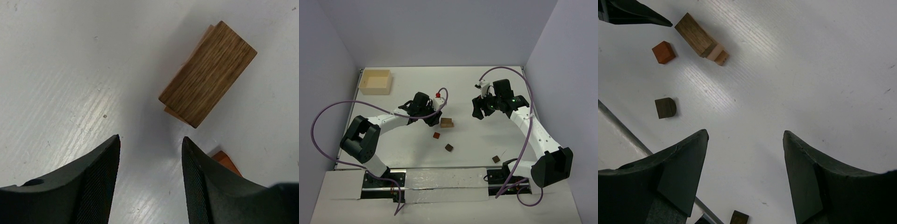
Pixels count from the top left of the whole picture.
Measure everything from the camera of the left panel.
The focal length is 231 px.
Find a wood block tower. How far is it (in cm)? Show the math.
Pixel: (208, 82)
Edge pixels: (187, 60), (225, 91)
Apparent size = sqrt((225 - 187)^2 + (91 - 60)^2) = 49 px
Real size ≈ 2.9 cm
Depth = focal length * real size / apparent size = 231 * 2.9 / 49 = 13.7 cm
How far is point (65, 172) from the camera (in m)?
0.086
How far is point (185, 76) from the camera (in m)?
0.136
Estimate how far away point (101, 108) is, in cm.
19.2
